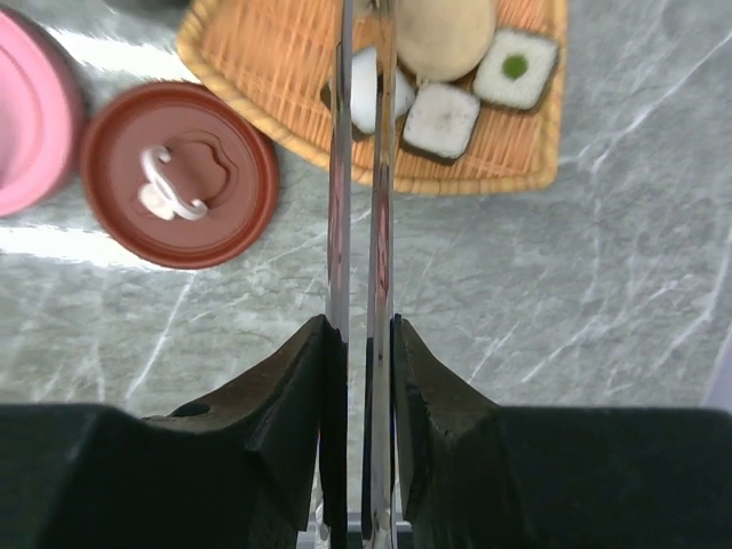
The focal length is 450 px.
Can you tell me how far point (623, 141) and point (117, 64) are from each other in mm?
346

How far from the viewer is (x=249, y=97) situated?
25.4 centimetres

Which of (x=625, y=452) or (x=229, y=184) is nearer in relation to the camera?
(x=625, y=452)

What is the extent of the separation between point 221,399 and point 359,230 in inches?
9.57

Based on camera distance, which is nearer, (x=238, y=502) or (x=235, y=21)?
(x=238, y=502)

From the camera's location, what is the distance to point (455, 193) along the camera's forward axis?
0.954 ft

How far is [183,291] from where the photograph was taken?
310 mm

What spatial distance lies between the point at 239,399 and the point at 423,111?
22.9 centimetres

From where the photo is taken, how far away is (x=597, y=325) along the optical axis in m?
0.376

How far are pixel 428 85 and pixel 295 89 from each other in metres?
0.079

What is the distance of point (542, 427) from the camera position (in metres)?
0.032

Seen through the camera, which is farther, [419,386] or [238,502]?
[419,386]

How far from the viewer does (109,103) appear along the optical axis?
9.98 inches

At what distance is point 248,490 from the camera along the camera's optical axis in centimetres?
6.2

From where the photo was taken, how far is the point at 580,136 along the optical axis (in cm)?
32.5

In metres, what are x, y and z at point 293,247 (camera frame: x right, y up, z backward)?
(-0.057, 0.017, -0.314)

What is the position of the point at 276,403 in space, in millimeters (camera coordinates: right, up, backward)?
(-18, -23, -80)

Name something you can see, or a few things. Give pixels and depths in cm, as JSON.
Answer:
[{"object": "orange woven tray", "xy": [275, 69], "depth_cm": 26.0}, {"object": "white sushi roll", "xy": [364, 94], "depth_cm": 25.7}]
